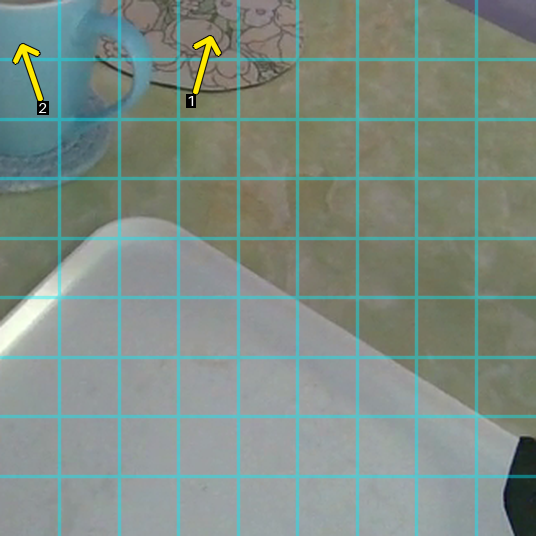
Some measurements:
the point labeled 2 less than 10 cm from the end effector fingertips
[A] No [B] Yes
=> A
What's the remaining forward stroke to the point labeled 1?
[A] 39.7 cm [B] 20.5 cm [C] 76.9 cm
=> A
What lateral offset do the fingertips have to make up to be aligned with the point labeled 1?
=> Right: 0.9 cm.
